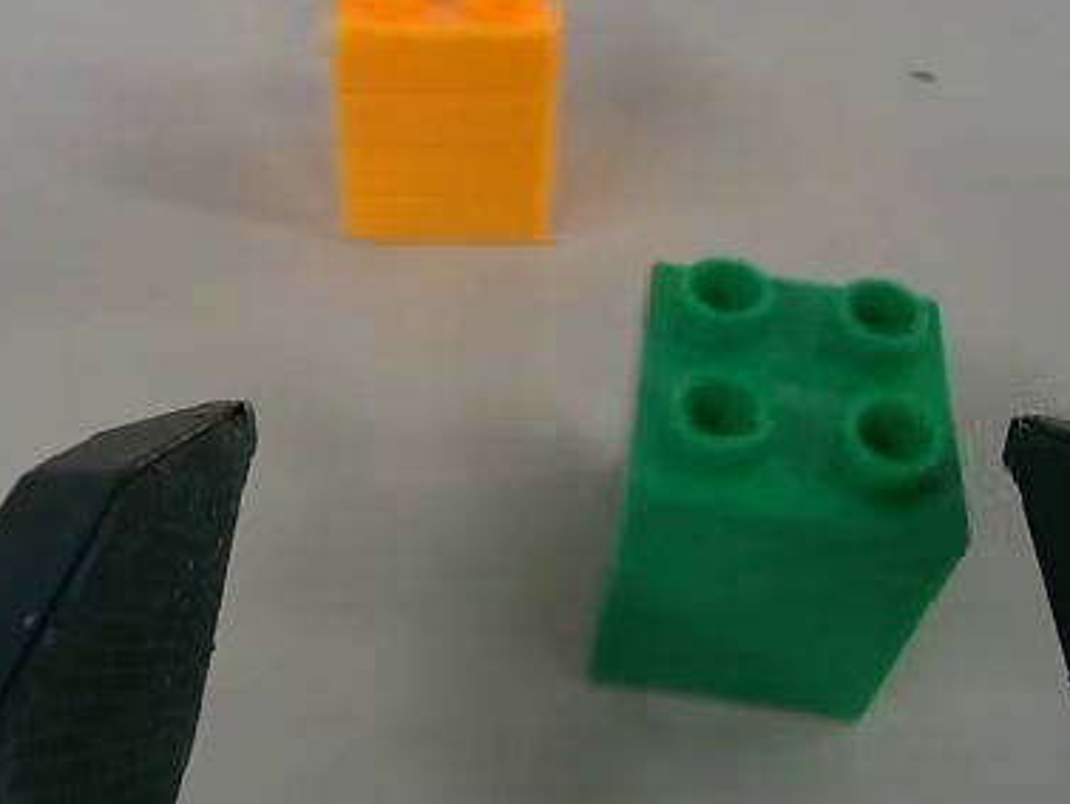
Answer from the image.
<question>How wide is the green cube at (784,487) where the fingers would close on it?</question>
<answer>About 0.031 metres.</answer>
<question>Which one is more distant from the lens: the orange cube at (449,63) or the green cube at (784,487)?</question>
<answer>The orange cube.</answer>
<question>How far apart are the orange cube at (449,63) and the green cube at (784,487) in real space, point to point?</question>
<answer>About 0.086 metres.</answer>
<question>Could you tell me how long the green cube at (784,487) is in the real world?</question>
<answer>About 0.046 metres.</answer>
